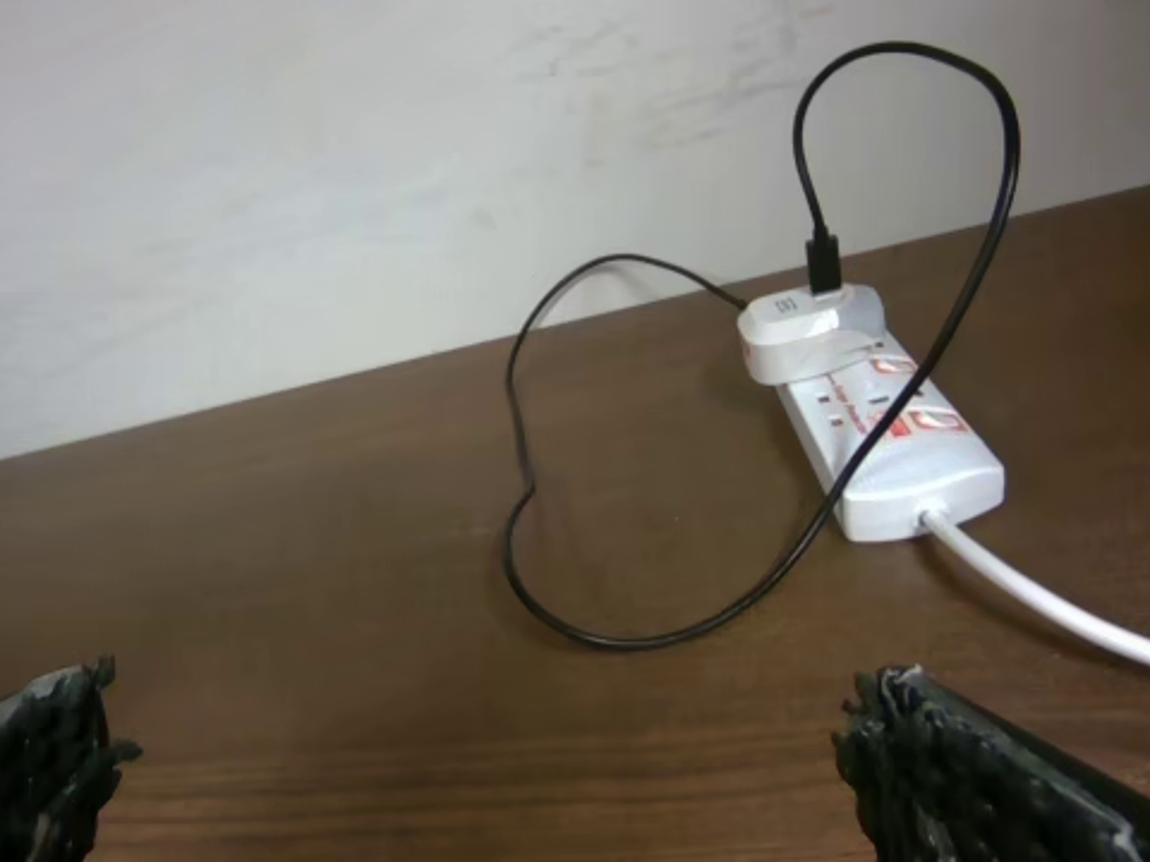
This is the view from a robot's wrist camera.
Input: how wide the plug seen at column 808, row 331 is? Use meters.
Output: 0.045 m
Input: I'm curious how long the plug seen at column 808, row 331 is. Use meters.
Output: 0.069 m
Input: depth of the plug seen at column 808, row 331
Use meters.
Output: 0.385 m
